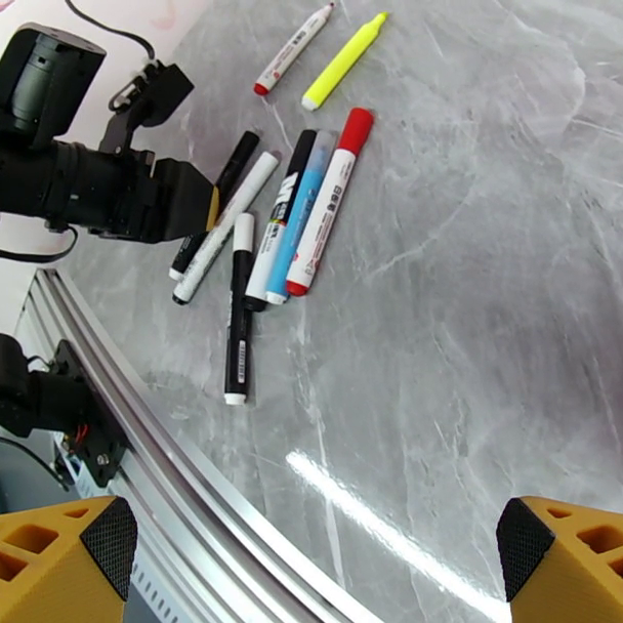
If the short black-and-white pen seen at <240, 306> were moved across to the opposite side of the gripper, which way would it go in the image, right or left? Answer: Right.
If objects were handed over in order from the top of the image to the bottom, which of the short black-and-white pen seen at <240, 306> or the red-capped pen seen at <332, 196> would be handed over last? Answer: The short black-and-white pen.
With a dark bar growing down from the image's top, would the short black-and-white pen seen at <240, 306> stay uncovered longer than the red-capped pen seen at <332, 196>? Answer: Yes.
